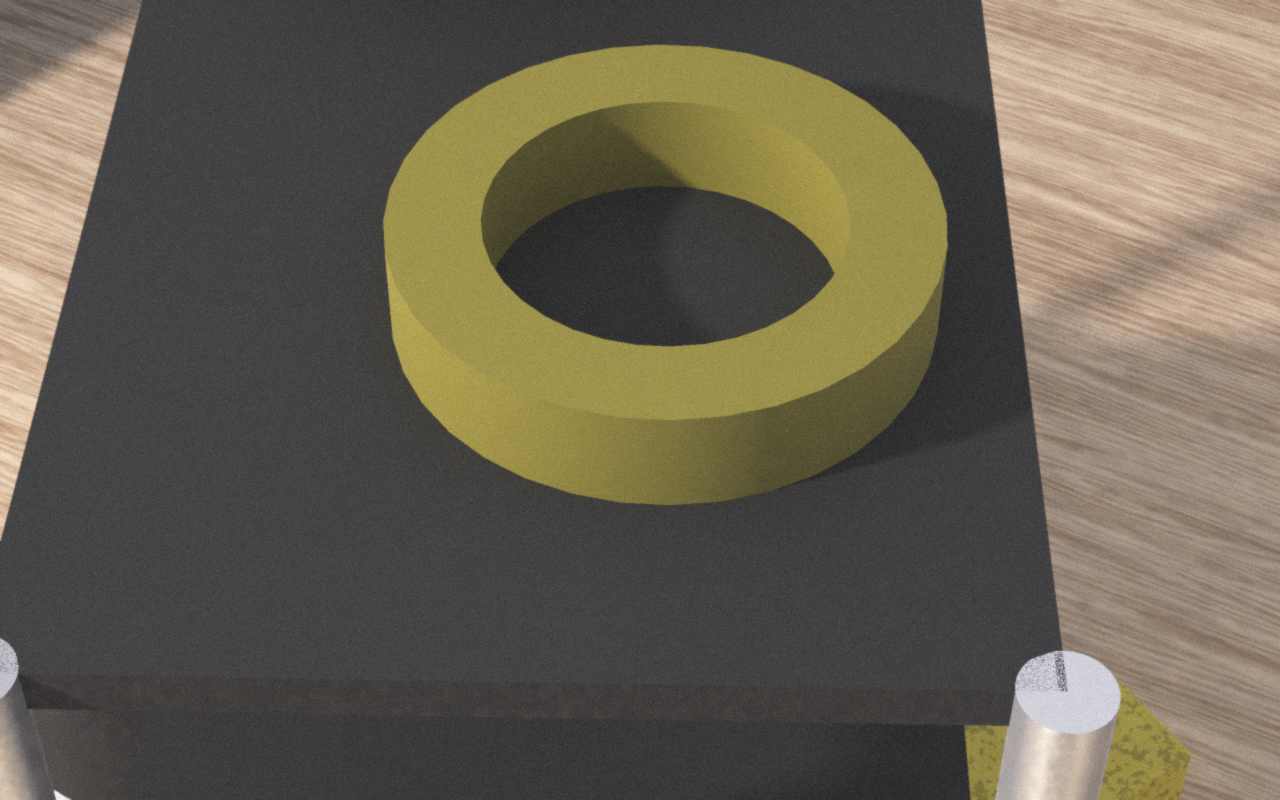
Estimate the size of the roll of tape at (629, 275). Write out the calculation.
Real size ≈ 11.2 cm
Edges: (387, 275), (943, 275)
Size in the image = 943 - 387 = 556 px
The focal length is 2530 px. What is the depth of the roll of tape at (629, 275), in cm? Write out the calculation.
Depth = focal length × real size / size in the image = 2530 × 11.2 / 556 = 51.0 cm
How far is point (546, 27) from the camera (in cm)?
60.5
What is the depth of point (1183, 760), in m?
1.07
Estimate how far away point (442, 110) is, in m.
0.58
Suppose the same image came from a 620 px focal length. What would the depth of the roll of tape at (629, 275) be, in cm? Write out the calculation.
Depth = focal length × real size / size in the image = 620 × 11.2 / 556 = 12.5 cm
